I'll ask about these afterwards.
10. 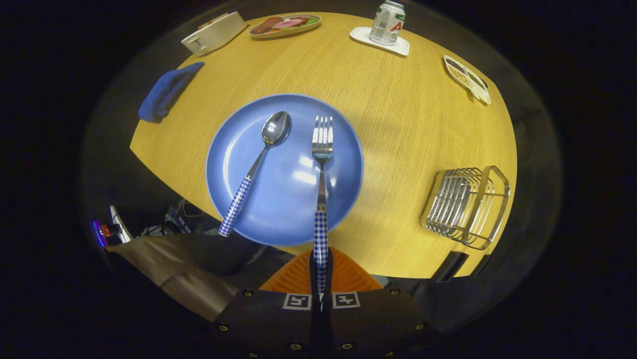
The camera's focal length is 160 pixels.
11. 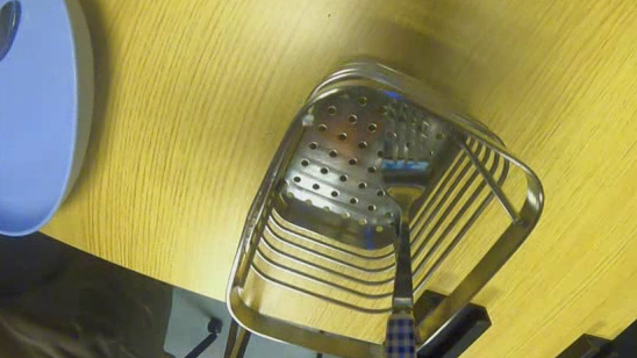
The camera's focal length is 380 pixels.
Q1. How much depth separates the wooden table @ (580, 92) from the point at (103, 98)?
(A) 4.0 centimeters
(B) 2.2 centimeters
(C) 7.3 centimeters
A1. A

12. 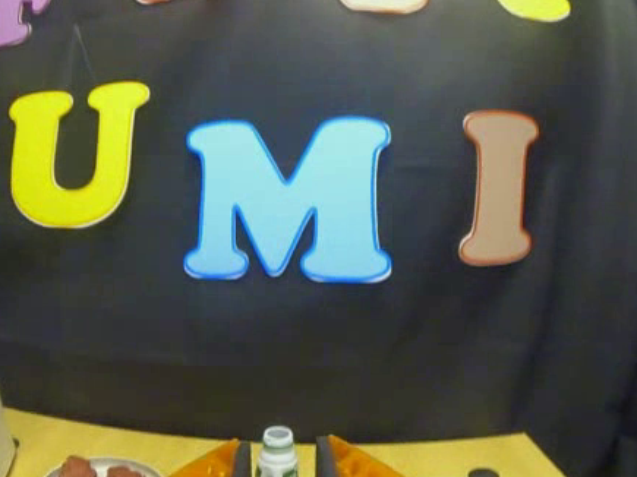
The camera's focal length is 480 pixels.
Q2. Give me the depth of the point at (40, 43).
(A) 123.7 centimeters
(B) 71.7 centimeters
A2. B

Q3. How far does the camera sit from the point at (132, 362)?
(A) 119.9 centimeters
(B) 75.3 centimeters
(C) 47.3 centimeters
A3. B

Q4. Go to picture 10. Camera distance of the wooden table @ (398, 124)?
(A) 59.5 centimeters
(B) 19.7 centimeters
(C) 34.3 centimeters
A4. B

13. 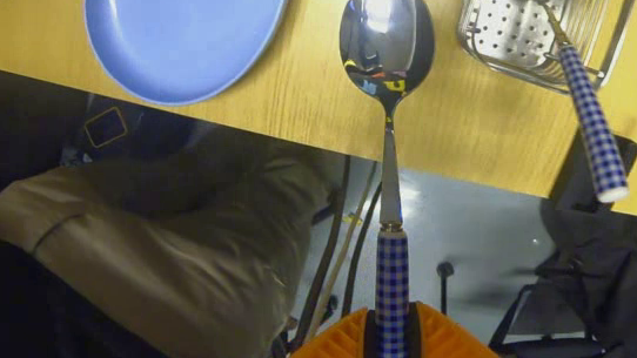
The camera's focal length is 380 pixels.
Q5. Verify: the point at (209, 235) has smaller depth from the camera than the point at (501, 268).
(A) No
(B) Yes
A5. B

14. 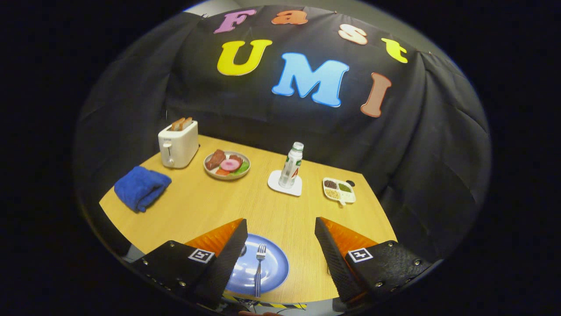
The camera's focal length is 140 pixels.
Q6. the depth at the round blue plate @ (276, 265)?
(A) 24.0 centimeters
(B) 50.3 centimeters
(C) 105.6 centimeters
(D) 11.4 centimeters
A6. A

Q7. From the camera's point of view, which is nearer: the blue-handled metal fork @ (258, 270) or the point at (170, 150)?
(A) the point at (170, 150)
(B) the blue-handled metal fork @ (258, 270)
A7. B

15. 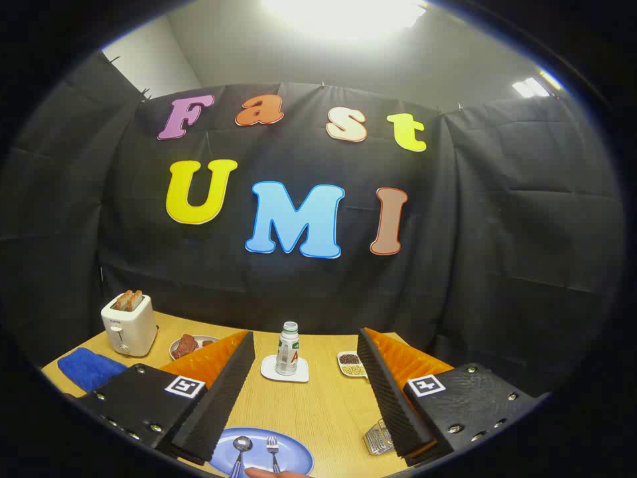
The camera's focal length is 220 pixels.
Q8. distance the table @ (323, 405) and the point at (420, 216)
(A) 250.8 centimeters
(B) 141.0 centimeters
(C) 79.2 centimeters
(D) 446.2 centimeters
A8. C

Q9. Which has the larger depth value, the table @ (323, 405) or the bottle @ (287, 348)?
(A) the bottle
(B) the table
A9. A

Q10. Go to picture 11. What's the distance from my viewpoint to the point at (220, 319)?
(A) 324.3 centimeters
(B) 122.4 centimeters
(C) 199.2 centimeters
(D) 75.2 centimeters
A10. B

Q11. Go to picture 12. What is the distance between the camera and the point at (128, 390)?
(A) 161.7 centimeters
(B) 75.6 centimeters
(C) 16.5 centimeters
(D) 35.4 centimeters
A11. B

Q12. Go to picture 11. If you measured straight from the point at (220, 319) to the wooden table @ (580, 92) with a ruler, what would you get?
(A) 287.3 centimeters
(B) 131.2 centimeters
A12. B

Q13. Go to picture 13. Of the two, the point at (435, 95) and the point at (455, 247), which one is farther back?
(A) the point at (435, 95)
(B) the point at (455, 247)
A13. B

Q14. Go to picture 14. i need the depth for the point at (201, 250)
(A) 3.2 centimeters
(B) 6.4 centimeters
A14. B

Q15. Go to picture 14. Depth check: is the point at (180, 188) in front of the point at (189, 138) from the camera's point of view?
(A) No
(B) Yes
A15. B

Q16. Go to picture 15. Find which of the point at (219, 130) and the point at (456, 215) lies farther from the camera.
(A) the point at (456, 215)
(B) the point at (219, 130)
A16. A

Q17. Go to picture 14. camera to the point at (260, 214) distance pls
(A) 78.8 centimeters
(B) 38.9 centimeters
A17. B

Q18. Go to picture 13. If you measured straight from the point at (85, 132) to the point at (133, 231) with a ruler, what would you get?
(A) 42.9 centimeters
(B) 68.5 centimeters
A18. B

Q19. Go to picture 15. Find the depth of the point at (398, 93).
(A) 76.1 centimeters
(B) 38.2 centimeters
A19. A

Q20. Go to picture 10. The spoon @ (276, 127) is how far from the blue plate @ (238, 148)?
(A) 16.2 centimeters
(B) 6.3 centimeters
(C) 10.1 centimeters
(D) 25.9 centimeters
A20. B

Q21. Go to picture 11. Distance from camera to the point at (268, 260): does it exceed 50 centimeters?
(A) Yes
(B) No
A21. B

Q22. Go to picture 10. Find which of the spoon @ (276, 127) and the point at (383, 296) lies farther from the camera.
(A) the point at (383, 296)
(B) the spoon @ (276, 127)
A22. B

